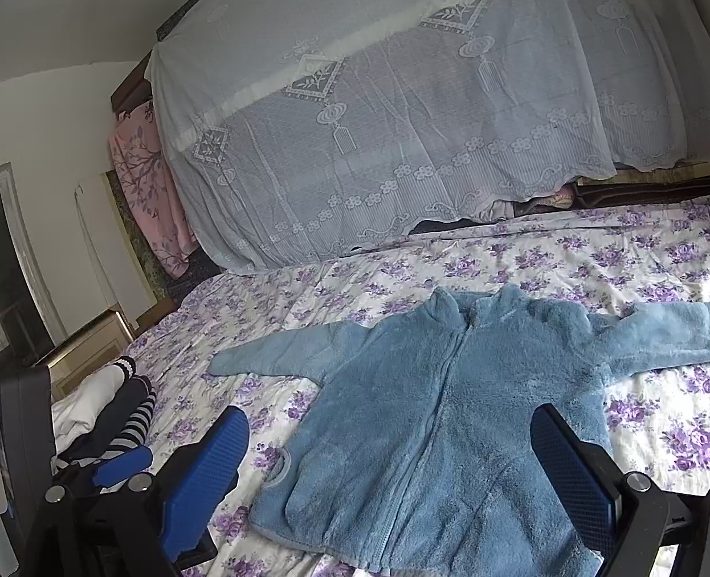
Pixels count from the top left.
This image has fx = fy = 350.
[request] Please report the distance between the lens and the spot at pixel x=368, y=432. I need it in inches.
[reply] approximately 14.3 inches
[request] Hey, which is nearer the camera, the spot at pixel x=321, y=295 or the spot at pixel x=282, y=397?
[reply] the spot at pixel x=282, y=397
[request] Along the viewing direction, how far away is the spot at pixel x=500, y=361 in inches?
[reply] approximately 15.4 inches
[request] How far apart, point to point, are the spot at pixel x=537, y=469 and the spot at pixel x=500, y=361 in inches?
[reply] approximately 6.9 inches
[request] Please determine whether the spot at pixel x=537, y=469 is closer to the camera than the spot at pixel x=397, y=244. (Y/N)
[reply] Y
[request] Estimate the distance from the camera to the spot at pixel x=491, y=291. I need it in inches.
[reply] approximately 23.3 inches
